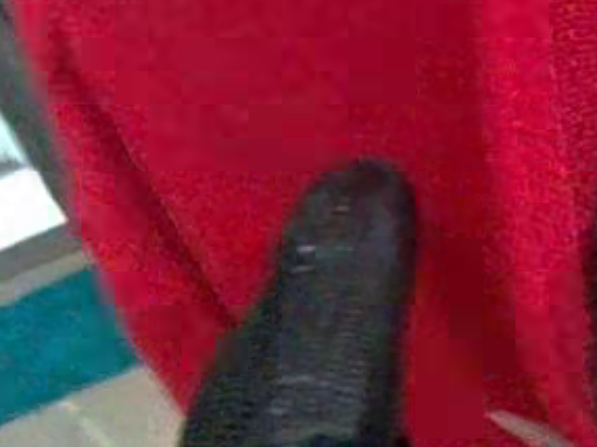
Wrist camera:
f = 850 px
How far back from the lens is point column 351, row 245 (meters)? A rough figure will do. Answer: 0.08
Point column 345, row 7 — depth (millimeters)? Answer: 105
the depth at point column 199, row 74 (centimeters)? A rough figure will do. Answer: 12
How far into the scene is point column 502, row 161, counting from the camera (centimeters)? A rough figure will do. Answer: 9
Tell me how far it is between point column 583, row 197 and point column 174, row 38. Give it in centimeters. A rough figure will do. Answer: 6
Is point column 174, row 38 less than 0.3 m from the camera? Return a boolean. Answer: true
